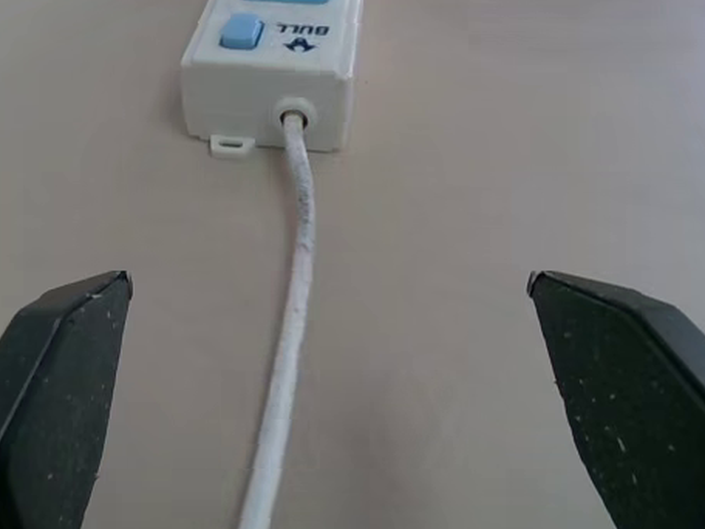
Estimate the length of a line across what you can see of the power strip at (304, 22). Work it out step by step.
Real size ~ 5.3 cm
Opposite edges: (205, 12), (359, 28)
Apparent size = sqrt((359 - 205)**2 + (28 - 12)**2) = 155 px
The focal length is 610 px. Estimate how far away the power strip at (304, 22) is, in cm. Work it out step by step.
Distance = focal length * real size / apparent size = 610 * 5.3 / 155 = 20.9 cm
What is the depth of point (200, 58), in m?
0.191
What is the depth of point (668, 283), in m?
0.177
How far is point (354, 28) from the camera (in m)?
0.205
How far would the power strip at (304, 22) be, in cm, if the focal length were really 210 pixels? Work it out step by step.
Distance = focal length * real size / apparent size = 210 * 5.3 / 155 = 7.2 cm
